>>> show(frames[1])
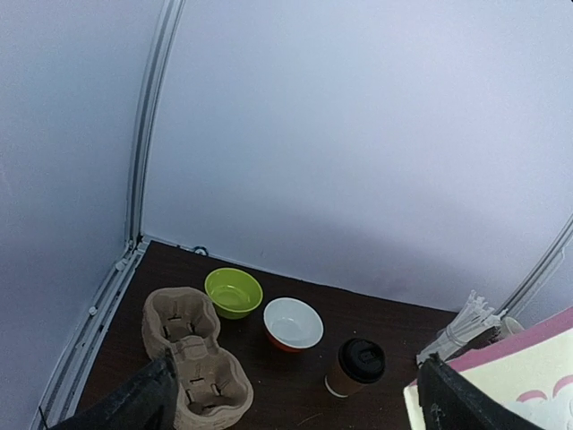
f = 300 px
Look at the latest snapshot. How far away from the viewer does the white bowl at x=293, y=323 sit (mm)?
roughly 569 mm

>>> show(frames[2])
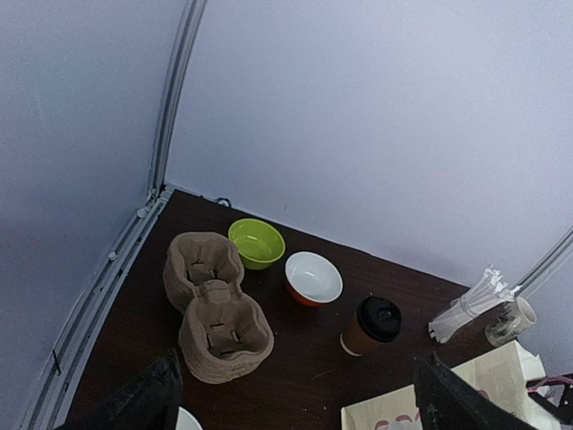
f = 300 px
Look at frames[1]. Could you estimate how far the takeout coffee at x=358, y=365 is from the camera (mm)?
roughly 438 mm

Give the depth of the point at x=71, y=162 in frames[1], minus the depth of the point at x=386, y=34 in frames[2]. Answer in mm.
-147 mm

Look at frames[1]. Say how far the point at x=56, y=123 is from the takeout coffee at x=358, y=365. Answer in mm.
roughly 539 mm

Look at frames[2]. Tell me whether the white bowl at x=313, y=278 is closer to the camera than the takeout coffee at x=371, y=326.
no

